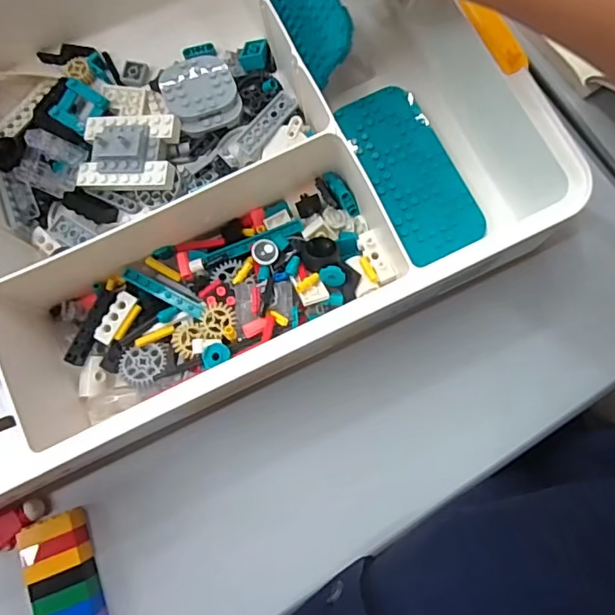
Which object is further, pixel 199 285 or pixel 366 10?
pixel 366 10

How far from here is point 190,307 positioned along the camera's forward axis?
1.022 feet

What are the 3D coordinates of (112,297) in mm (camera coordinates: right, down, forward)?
(-116, -7, 315)

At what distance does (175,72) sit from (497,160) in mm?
226

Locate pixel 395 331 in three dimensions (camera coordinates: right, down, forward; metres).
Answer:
(0.059, 0.015, 0.335)

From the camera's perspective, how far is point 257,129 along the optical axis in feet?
1.113

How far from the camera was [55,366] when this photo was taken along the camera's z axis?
0.309 m

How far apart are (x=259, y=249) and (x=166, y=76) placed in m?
0.144

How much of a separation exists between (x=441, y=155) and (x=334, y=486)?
22.5 cm

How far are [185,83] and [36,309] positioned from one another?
6.79 inches

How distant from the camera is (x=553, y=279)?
0.325 meters

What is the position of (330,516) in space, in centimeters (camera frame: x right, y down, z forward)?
(1.5, 12.7, 31.8)

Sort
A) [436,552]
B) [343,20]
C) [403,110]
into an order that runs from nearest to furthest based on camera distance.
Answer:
[436,552], [343,20], [403,110]

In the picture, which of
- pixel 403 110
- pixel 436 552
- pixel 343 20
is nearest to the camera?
pixel 436 552

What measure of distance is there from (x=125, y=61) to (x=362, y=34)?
17.1 cm

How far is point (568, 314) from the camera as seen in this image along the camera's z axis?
0.321 metres

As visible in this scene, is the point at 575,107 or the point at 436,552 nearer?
the point at 436,552

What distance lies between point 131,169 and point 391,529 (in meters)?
0.275

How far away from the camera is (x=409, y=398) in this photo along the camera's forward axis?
0.330 m

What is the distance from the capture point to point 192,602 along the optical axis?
0.313 metres

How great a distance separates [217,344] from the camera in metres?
0.292

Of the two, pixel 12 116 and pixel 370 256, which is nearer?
pixel 370 256

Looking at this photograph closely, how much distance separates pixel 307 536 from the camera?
31.5 cm
